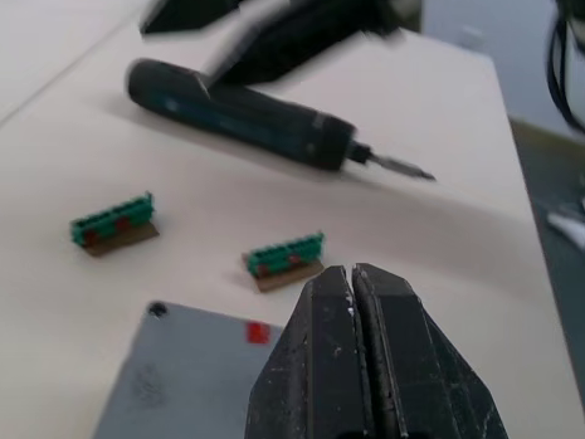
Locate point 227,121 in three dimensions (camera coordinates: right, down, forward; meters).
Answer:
(-0.045, -0.068, 0.346)

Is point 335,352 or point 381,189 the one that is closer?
point 335,352

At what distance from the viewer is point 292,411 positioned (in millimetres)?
59

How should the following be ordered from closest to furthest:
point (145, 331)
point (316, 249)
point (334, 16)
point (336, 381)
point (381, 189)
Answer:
point (336, 381) → point (145, 331) → point (334, 16) → point (316, 249) → point (381, 189)

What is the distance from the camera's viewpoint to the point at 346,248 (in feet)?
0.977

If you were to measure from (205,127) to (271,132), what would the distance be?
1.95 inches

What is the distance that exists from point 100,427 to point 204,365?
0.037 meters

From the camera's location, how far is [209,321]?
0.178 m

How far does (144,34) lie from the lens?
23.0 cm

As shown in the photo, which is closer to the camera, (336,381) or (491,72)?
(336,381)

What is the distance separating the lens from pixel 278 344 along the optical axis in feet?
0.248

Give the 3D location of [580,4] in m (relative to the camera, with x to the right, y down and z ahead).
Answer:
(0.152, -0.114, 0.259)

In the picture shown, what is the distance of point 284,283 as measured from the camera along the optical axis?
10.44 inches

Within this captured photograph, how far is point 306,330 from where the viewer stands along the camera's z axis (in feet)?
0.231

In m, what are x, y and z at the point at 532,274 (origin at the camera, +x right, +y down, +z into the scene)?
(0.155, 0.036, 0.313)

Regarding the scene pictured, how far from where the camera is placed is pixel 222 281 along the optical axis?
0.263 m

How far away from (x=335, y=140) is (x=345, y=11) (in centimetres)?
12.4

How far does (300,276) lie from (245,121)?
0.420 ft

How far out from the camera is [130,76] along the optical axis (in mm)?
349

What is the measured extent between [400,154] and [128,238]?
0.223 metres

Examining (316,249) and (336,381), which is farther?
(316,249)

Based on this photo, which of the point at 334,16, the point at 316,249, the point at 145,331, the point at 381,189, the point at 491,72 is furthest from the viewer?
the point at 491,72

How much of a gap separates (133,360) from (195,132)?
228mm
